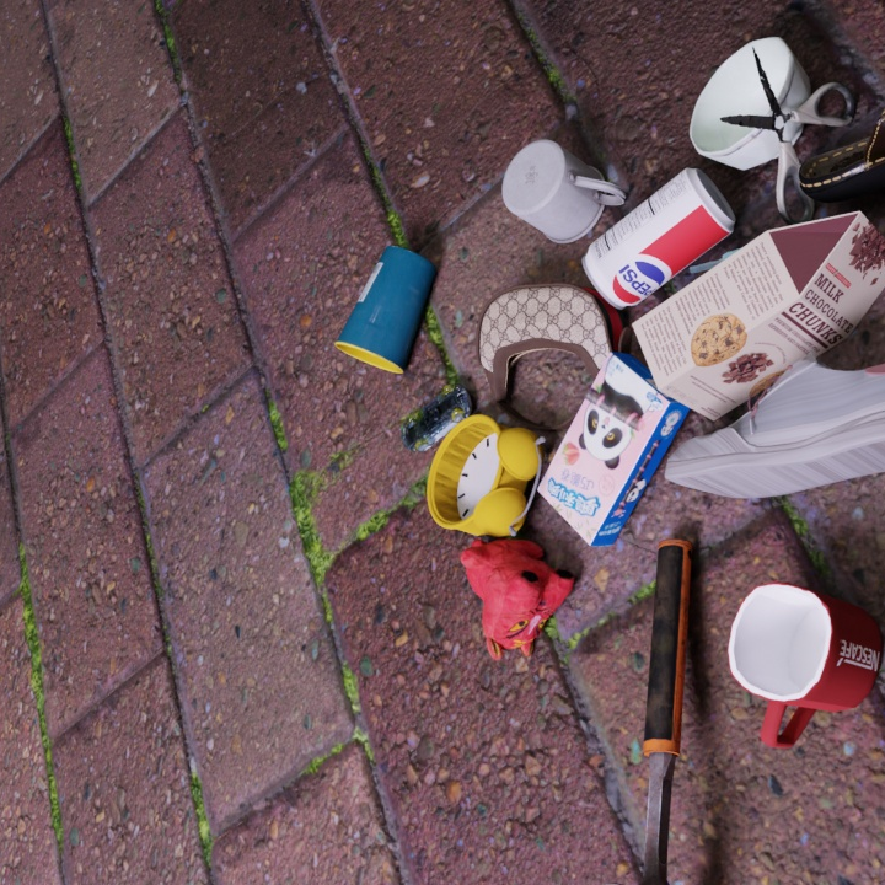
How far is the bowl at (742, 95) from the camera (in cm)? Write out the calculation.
Endpoints: (780, 38), (718, 162)
True span ≈ 12.3 cm
Apparent span = √((780 - 718)² + (162 - 38)²) = 139 px
Focal length ≈ 1130 px
Depth = focal length · true span / apparent span = 1130 · 12.3 / 139 = 100.0 cm
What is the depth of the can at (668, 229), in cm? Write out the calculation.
Endpoints: (594, 289), (720, 191)
True span ≈ 14.5 cm
Apparent span = √((720 - 594)² + (289 - 191)²) = 160 px
Depth = focal length · true span / apparent span = 1130 · 14.5 / 160 = 102.4 cm
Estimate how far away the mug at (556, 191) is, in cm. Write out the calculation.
Endpoints: (511, 159), (598, 222)
True span ≈ 10.5 cm
Apparent span = √((598 - 511)² + (222 - 159)²) = 107 px
Depth = focal length · true span / apparent span = 1130 · 10.5 / 107 = 110.9 cm
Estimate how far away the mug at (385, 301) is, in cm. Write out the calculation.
Endpoints: (420, 254), (365, 363)
True span ≈ 13.1 cm
Apparent span = √((420 - 365)² + (363 - 254)²) = 122 px
Depth = focal length · true span / apparent span = 1130 · 13.1 / 122 = 121.3 cm
